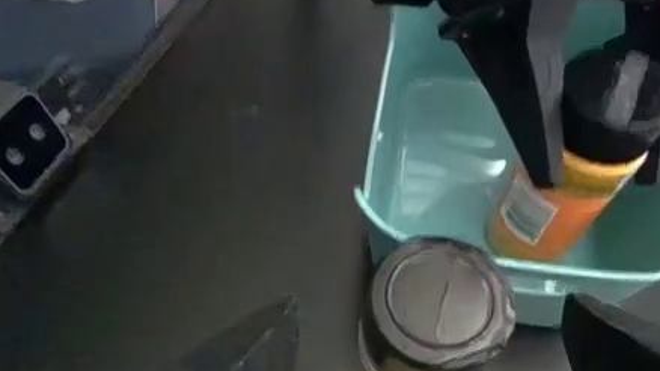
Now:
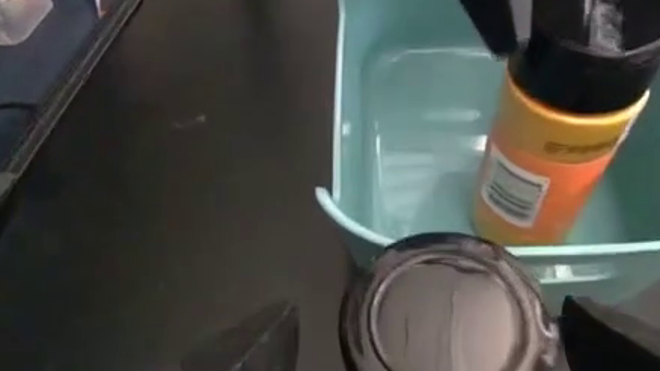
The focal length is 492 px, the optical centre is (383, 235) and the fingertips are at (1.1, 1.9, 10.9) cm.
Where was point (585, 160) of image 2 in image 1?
[588, 198]
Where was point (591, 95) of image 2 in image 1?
[600, 149]
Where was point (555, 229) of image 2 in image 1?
[554, 250]
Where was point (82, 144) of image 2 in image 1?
[150, 114]
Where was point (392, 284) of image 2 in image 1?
[404, 269]
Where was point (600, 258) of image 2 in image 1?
[574, 279]
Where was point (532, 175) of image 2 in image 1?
[546, 203]
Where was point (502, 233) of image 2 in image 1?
[511, 246]
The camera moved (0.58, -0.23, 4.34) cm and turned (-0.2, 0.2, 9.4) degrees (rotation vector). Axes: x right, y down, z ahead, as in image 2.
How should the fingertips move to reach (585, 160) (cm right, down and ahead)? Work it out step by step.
Same point in image 1: (588, 198)
Lens distortion: small
With the camera's turn undone = (588, 198) rotated by (0.2, -0.2, -9.4) degrees = (577, 164)
Disparity in x = 577 - 585 = -8 px, too small to triangulate
Estimated depth ≈ 16.5 cm
Right of the camera = (x - centre x) · depth / focal length = (585 - 383) · 16.5 / 492 = 6.8 cm
Down from the camera = (y - centre y) · depth / focal length = (160 - 235) · 16.5 / 492 = -2.5 cm
From the fingertips = (right, down, depth) - fingertips = (6.8, -2.5, 16.5) - (1.1, 1.9, 10.9) = (5.7, -4.4, 5.6) cm
Would the fingertips close on that exact spot? no
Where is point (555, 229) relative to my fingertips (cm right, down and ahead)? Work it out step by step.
Same point in image 1: (554, 250)
Lens distortion: small
With the camera's turn undone = (554, 250) rotated by (0.2, -0.2, -9.4) degrees = (552, 220)
Disparity in y = 220 - 229 = -9 px, too small to triangulate
Estimated depth ≈ 20.0 cm
Right of the camera = (x - centre x) · depth / focal length = (555 - 383) · 20.0 / 492 = 7.0 cm
Down from the camera = (y - centre y) · depth / focal length = (229 - 235) · 20.0 / 492 = -0.2 cm
From the fingertips = (right, down, depth) - fingertips = (7.0, -0.2, 20.0) - (1.1, 1.9, 10.9) = (5.9, -2.1, 9.1) cm
Would the fingertips close on that exact spot? no
